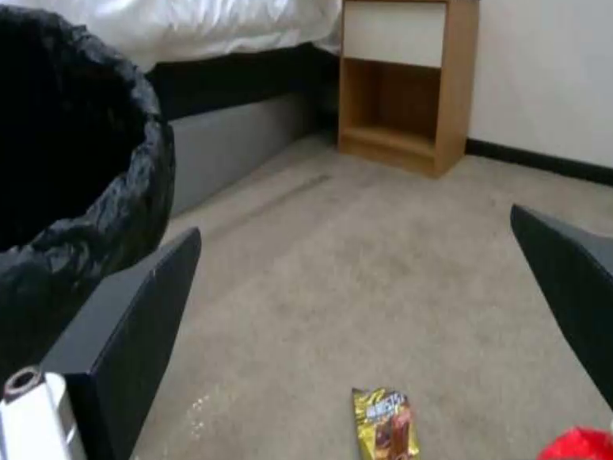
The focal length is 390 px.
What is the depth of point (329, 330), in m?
0.672
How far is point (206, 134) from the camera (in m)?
1.057
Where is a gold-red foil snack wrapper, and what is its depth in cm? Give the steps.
Location: (386, 427)
Endpoints: (357, 433), (414, 425)
Size in pixels = sqrt((414 - 357)^2 + (433 - 425)^2) = 58 px
Real size: about 7.3 cm
Distance from the camera = focal length * real size / size in pixels = 390 * 7.3 / 58 = 49.1 cm
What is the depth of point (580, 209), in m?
1.117
